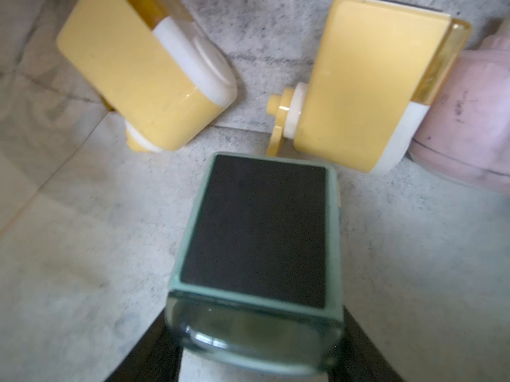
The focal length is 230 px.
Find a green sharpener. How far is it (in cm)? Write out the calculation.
Location: (258, 234)
Endpoints: (180, 247), (341, 277)
Apparent span = √((341 - 180)² + (277 - 247)²) = 164 px
True span ≈ 4.8 cm
Depth = focal length · true span / apparent span = 230 · 4.8 / 164 = 6.7 cm
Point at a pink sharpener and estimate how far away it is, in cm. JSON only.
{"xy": [505, 113], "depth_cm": 11.0}
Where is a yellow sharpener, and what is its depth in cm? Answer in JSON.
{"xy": [147, 77], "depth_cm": 12.3}
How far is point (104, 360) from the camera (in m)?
0.12
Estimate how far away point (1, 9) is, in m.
0.11
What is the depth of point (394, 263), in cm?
14.4
